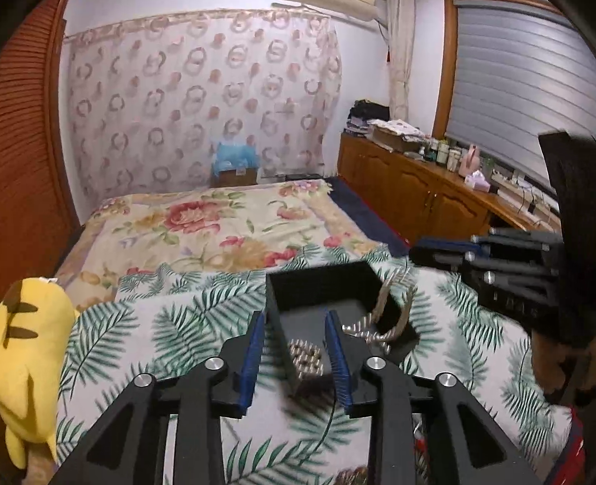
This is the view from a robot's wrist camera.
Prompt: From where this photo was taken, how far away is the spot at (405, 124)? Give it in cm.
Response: Its depth is about 162.0 centimeters.

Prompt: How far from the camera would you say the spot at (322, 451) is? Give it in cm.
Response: Estimated at 15.3 centimeters.

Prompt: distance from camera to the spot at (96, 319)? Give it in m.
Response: I'd estimate 0.227 meters.

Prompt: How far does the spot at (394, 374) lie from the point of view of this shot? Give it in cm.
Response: The camera is 6.9 centimeters from the spot at (394, 374).

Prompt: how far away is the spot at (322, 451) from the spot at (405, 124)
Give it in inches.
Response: Close to 79.8 inches.

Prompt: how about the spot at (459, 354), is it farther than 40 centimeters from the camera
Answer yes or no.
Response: No.

